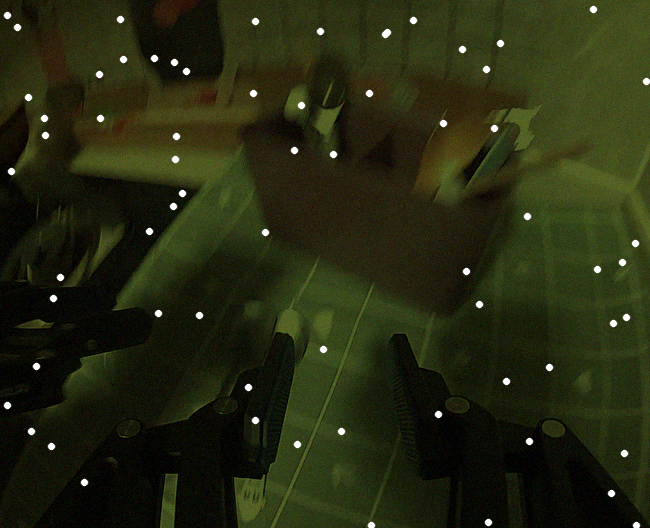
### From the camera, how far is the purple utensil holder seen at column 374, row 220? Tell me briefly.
Roughly 198 millimetres from the viewpoint.

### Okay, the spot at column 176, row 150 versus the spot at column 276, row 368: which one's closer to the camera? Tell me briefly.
The spot at column 276, row 368, it seems.

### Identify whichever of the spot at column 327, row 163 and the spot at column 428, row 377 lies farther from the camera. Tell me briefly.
The spot at column 327, row 163.

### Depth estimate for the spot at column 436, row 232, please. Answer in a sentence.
It's roughly 174 millimetres from the lens.

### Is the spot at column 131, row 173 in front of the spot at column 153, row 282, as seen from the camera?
no

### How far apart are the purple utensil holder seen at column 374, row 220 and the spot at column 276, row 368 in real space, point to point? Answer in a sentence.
That's roughly 125 millimetres.

